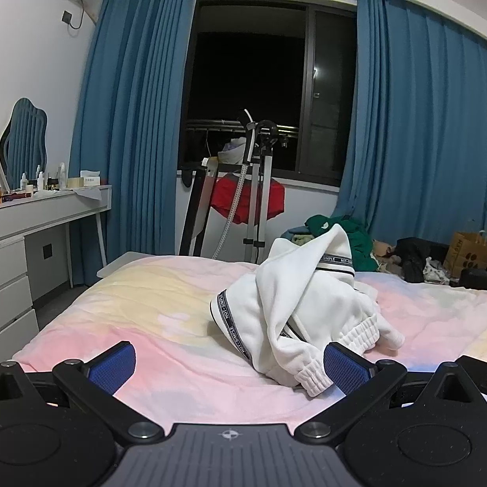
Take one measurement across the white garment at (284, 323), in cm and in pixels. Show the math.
Physical size: about 21.5 cm
Endpoints: (239, 350), (354, 284)
Apparent size = sqrt((354 - 239)^2 + (350 - 284)^2) = 133 px
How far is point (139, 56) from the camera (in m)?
1.629
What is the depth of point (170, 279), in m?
0.661
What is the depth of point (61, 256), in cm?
199.5
